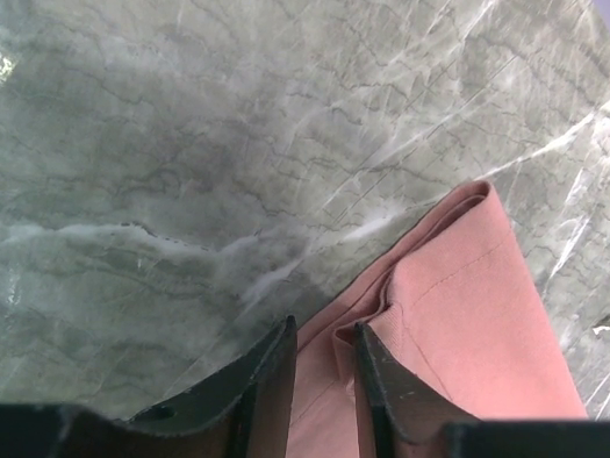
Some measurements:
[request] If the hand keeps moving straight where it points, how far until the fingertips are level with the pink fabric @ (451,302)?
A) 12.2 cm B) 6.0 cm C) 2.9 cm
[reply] C
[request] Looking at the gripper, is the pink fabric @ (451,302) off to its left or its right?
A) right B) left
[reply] A
